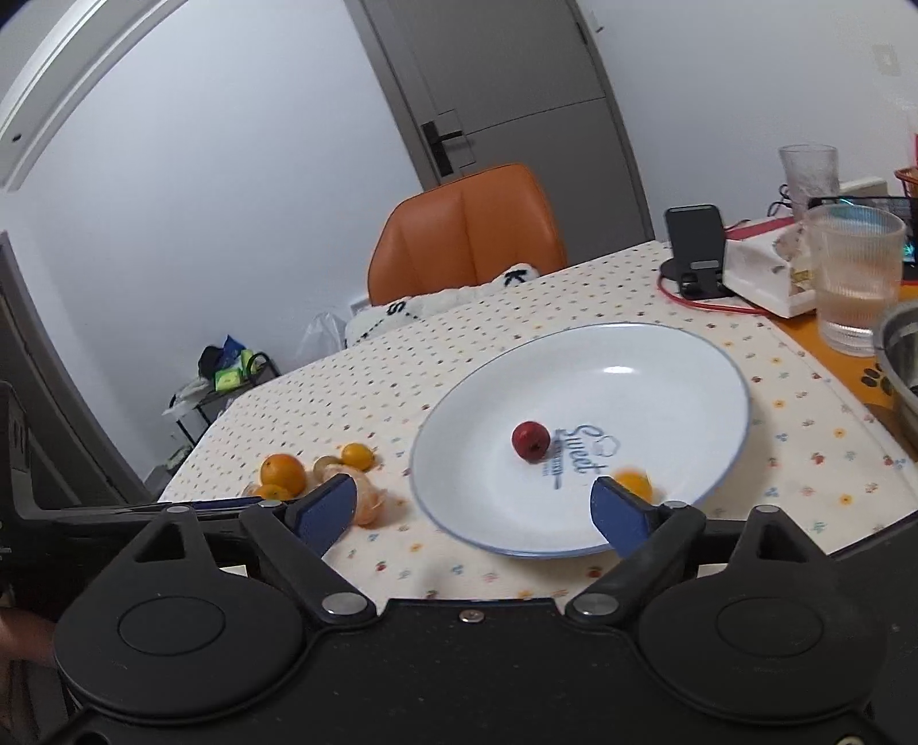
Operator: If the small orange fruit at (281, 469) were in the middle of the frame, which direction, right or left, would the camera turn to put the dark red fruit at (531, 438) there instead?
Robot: Right
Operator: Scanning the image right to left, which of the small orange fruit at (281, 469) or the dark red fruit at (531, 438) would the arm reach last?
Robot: The small orange fruit
